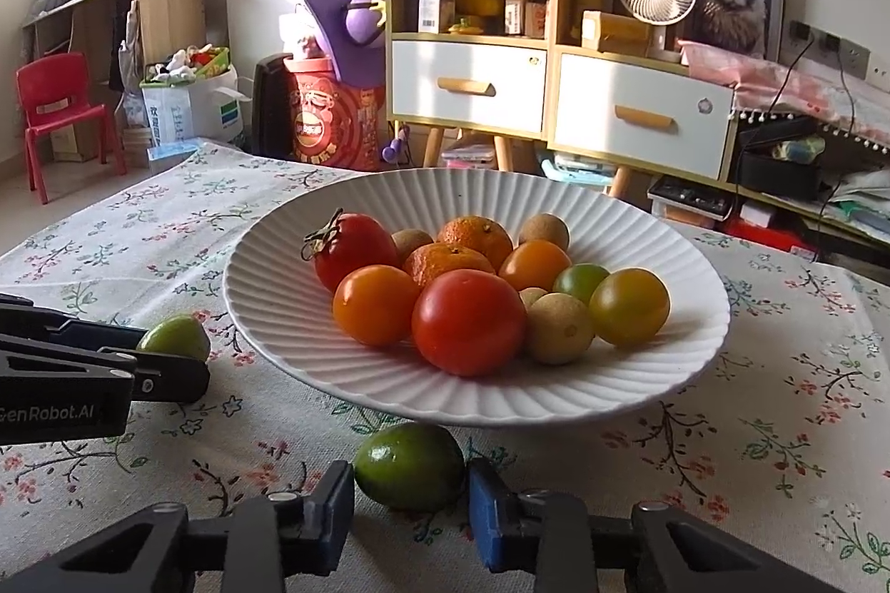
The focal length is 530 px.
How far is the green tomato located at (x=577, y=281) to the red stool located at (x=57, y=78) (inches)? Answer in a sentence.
Taking depth into account, the green tomato located at (x=577, y=281) and the red stool located at (x=57, y=78) are 80.7 inches apart.
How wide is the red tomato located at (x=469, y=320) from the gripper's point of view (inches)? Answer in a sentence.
To fit around the red tomato located at (x=469, y=320), the fingers should spread 1.5 inches.
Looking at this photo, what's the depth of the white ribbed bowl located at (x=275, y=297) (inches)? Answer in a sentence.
The range from the camera to the white ribbed bowl located at (x=275, y=297) is 7.9 inches.
